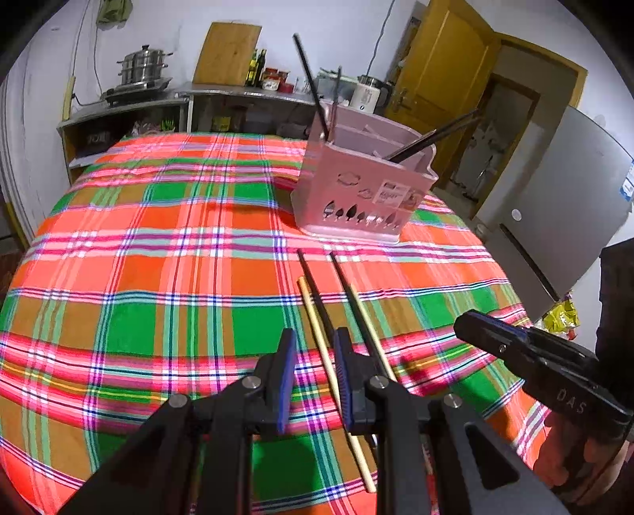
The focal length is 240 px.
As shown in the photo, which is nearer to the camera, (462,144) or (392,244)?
(392,244)

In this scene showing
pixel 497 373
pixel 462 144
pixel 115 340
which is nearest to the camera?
pixel 115 340

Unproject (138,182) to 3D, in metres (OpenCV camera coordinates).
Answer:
(-0.242, -0.124, 0.258)

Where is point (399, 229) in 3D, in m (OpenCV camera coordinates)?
(0.115, -0.058, 0.309)

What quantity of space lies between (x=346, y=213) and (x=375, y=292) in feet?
0.313

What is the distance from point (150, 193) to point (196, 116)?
48.61 inches

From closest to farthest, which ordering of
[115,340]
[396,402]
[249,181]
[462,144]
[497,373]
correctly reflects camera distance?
1. [396,402]
2. [115,340]
3. [497,373]
4. [249,181]
5. [462,144]

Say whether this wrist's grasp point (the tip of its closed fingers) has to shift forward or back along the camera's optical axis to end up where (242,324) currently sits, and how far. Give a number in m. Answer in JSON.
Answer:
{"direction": "forward", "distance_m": 0.053}

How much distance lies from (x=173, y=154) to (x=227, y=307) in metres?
0.337

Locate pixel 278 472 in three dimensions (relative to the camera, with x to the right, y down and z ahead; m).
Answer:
(-0.022, 0.128, 0.116)

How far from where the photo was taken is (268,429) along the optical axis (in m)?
0.067

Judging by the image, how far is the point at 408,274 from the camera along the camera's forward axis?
0.280m

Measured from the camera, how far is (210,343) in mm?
164

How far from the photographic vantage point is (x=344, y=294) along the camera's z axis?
233 millimetres

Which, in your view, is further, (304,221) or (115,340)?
(304,221)

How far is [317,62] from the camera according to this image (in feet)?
3.770

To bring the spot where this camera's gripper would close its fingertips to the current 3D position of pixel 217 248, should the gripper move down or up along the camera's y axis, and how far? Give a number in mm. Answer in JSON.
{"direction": "up", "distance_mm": 58}

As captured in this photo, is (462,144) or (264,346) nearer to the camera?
(264,346)

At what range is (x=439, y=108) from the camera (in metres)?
1.265

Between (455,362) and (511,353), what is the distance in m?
0.120

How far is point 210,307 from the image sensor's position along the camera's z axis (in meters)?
0.183

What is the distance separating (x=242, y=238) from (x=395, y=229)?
0.193m

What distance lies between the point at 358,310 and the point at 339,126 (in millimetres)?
191

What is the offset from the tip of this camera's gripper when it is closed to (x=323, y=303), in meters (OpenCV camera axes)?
(0.009, -0.007, 0.086)

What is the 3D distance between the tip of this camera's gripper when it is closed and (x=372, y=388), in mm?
60

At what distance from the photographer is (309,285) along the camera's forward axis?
0.746 ft

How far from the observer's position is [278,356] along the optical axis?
9.5 cm
